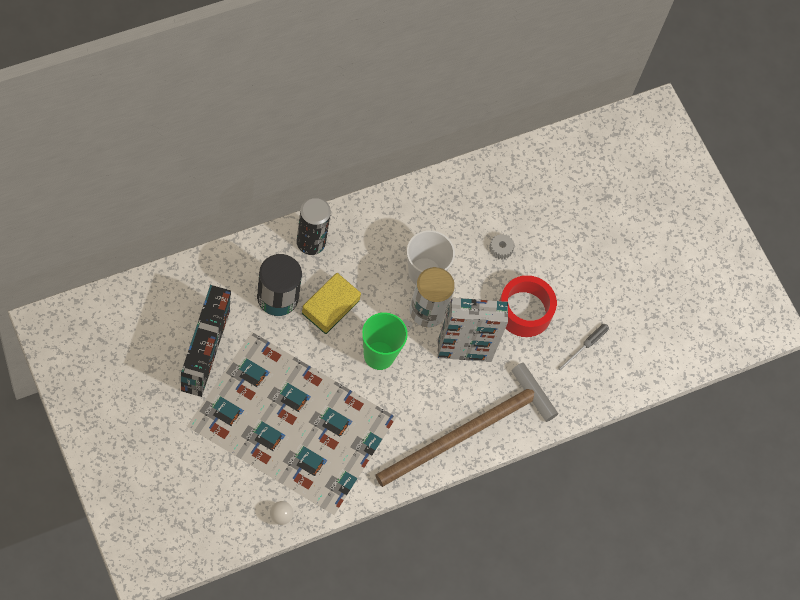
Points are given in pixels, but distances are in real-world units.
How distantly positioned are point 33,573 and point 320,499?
2.765 feet

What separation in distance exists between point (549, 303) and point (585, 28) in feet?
1.71

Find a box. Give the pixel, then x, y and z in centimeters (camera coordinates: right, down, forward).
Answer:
(205, 341), at (-33.0, 7.0, 311.2)

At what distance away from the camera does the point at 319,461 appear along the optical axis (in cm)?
314.7

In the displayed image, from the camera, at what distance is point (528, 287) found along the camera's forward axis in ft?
10.82

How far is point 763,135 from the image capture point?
4.27m

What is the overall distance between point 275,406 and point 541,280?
1.730 ft

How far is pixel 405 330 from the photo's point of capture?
315.2cm

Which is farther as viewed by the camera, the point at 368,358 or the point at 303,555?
the point at 303,555

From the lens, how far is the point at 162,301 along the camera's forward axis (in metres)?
3.24

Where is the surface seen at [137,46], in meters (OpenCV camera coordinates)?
(-0.397, -0.383, 2.772)

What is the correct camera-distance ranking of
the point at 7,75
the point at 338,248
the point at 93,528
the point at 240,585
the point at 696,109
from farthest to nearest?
the point at 696,109, the point at 240,585, the point at 338,248, the point at 93,528, the point at 7,75

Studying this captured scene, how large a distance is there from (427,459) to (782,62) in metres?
1.71

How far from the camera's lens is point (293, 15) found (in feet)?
9.46

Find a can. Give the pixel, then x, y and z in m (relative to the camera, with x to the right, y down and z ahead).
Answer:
[313, 226], at (-0.151, -0.128, 3.191)

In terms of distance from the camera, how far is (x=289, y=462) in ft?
10.30

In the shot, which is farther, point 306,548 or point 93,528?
point 306,548

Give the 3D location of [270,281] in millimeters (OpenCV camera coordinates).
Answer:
(-223, -32, 3153)

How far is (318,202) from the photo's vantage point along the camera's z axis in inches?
125.86
